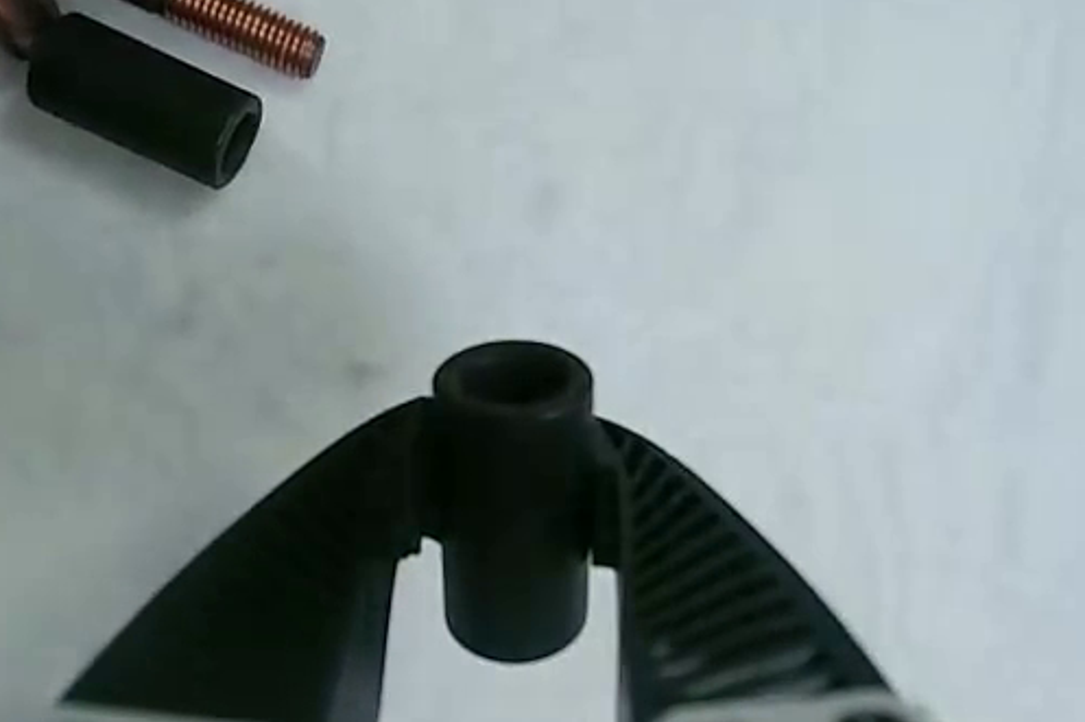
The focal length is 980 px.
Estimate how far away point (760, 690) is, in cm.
8.3
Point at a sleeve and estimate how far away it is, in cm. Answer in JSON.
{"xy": [511, 515], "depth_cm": 11.6}
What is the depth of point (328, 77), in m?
0.18
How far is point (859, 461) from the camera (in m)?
0.18
